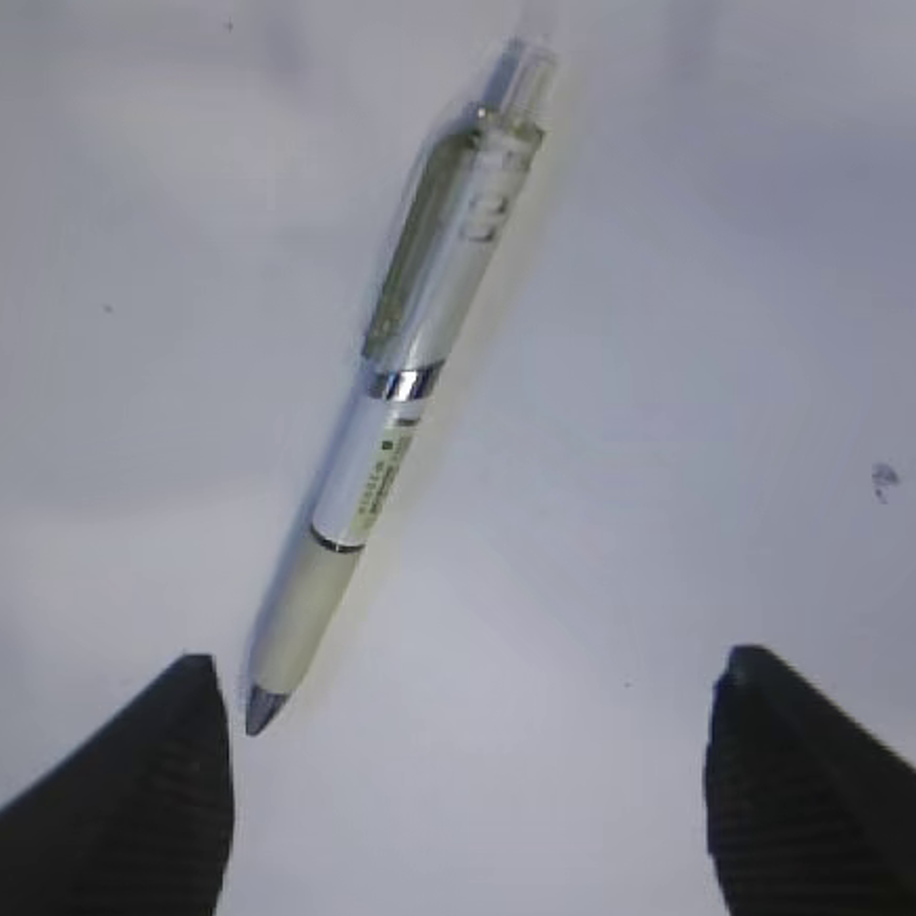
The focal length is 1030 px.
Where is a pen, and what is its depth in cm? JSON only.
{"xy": [471, 169], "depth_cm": 16.6}
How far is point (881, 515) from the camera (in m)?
0.202
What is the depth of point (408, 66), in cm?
16.7
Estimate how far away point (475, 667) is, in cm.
22.2
